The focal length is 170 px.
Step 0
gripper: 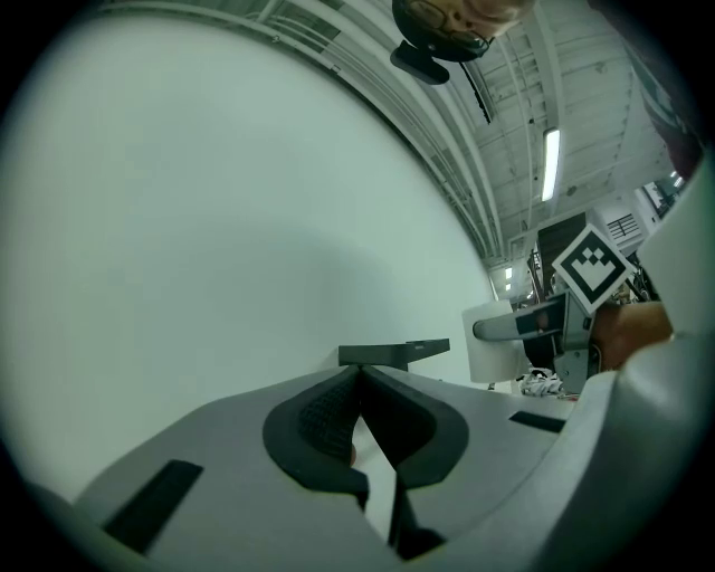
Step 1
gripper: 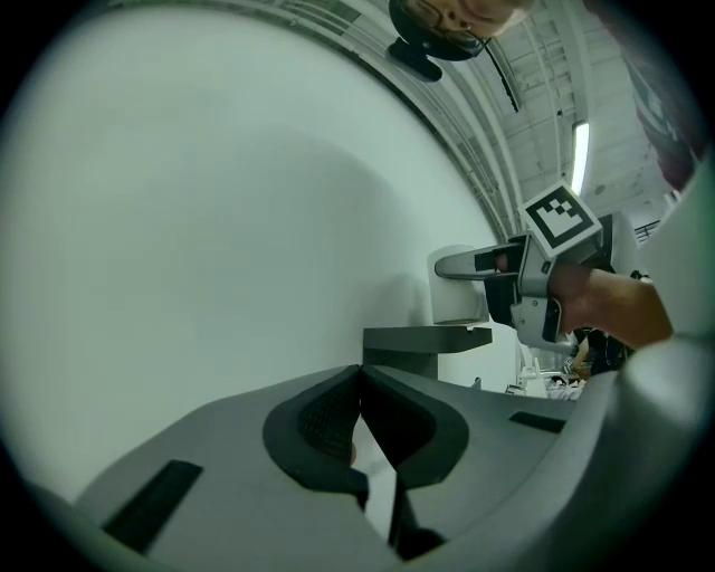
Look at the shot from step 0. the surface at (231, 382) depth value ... 5.1 inches
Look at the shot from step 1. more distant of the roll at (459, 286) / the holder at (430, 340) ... the roll
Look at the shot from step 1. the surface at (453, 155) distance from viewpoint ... 47.3 inches
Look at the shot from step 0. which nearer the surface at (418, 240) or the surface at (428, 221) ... the surface at (418, 240)
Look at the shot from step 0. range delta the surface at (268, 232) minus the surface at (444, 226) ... -32.8 inches
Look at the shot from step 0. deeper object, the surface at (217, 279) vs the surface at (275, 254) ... the surface at (275, 254)
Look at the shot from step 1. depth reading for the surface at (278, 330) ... 5.0 inches
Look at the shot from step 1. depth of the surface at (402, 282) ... 9.6 inches
